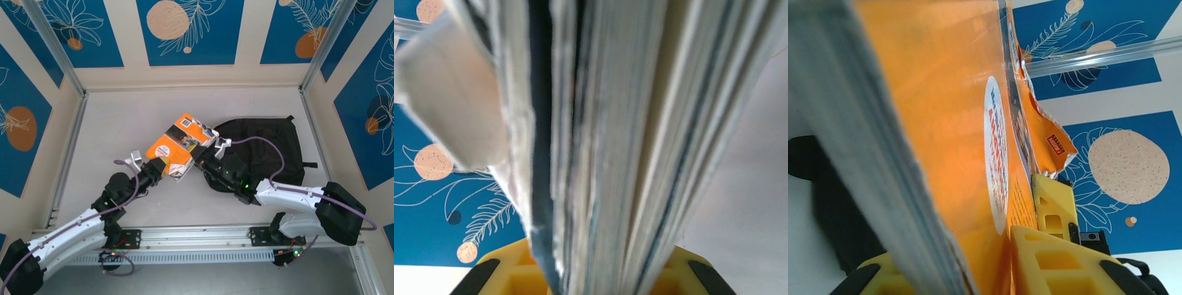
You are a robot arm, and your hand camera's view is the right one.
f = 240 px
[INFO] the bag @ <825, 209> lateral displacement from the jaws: left by 17 cm
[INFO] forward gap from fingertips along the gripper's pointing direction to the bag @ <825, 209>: 13 cm
